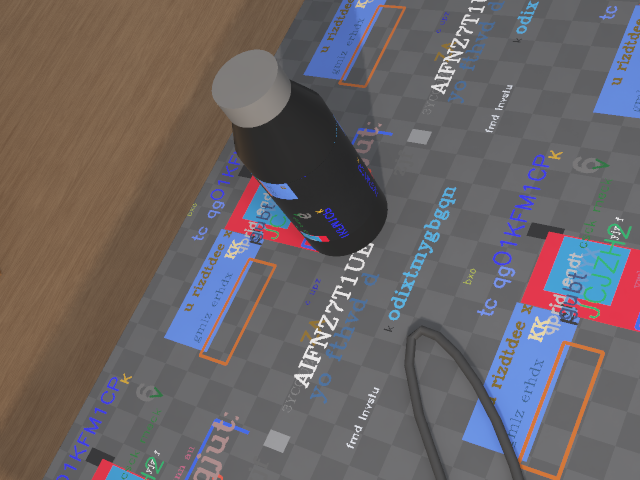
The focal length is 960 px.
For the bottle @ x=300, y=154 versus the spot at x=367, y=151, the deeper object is the spot at x=367, y=151.
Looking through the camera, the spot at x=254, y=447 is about 43.1 cm away.
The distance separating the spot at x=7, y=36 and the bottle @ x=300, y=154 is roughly 192.8 cm.
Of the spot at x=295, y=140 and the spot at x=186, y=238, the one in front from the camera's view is the spot at x=295, y=140.
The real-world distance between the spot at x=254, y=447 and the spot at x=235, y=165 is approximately 16.3 cm.
